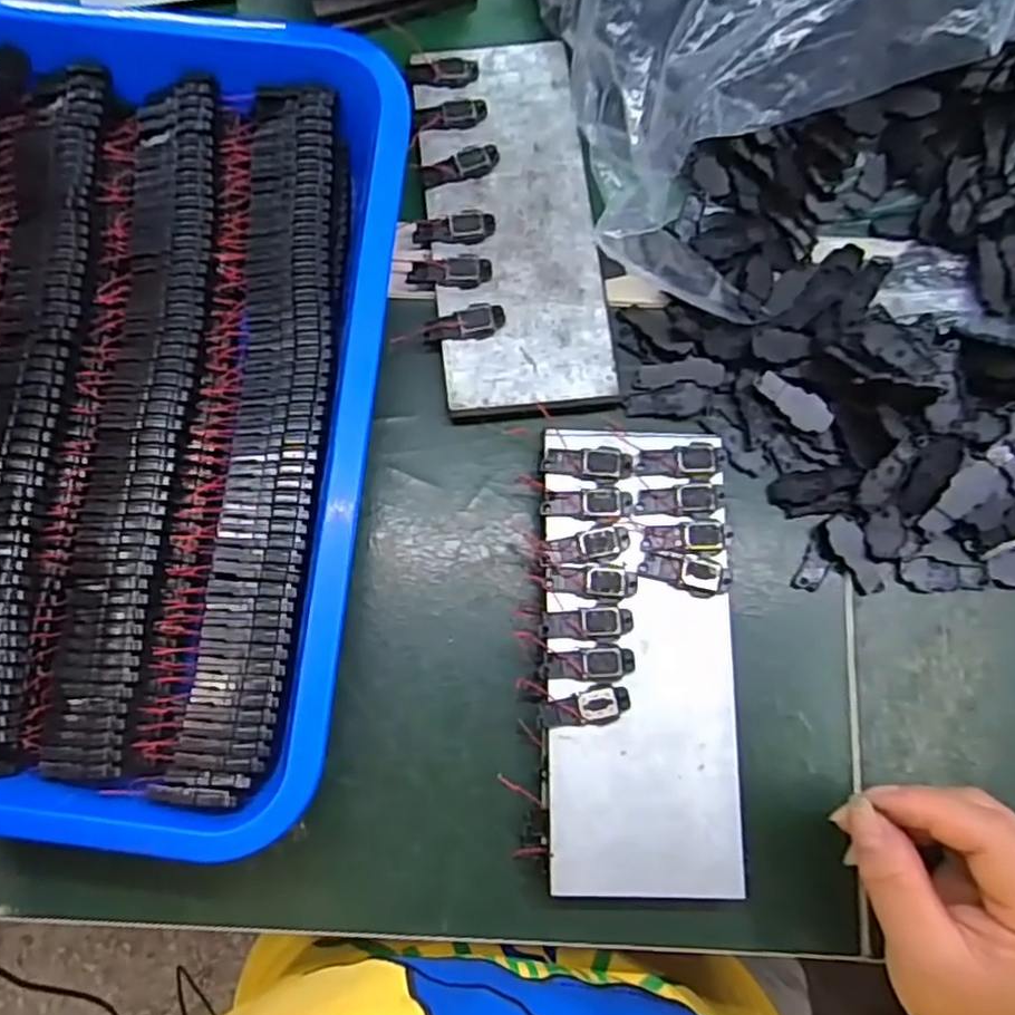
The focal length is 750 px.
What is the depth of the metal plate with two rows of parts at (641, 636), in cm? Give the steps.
Edge pixels: (630, 432), (647, 898)
Actual span ≈ 20.4 cm
Apparent span = sqrt((647 - 630)^2 + (898 - 432)^2) = 466 px
Depth = focal length * actual span / apparent span = 750 * 20.4 / 466 = 32.8 cm
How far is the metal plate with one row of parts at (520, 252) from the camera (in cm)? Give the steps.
Edge pixels: (460, 52), (516, 414)
Actual span ≈ 17.6 cm
Apparent span = sqrt((516 - 460)^2 + (414 - 52)^2) = 366 px
Depth = focal length * actual span / apparent span = 750 * 17.6 / 366 = 36.1 cm
